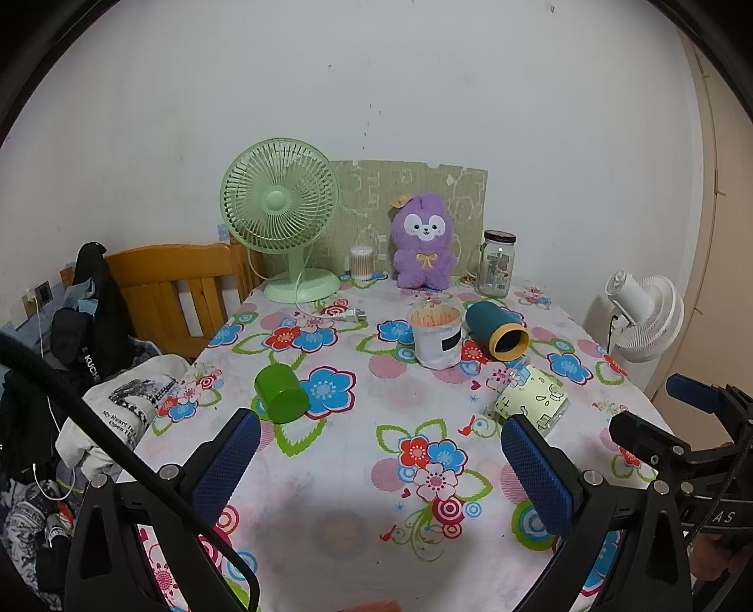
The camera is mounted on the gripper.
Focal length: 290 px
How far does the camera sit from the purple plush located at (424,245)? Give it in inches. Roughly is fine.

24 in.

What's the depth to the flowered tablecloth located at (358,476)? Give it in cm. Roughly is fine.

25 cm.

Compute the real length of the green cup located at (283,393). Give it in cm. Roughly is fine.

7 cm.

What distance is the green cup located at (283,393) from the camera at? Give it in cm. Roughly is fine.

28 cm.

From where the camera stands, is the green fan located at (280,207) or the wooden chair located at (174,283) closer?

The green fan.

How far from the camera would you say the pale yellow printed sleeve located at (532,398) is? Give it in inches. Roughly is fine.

10 in.

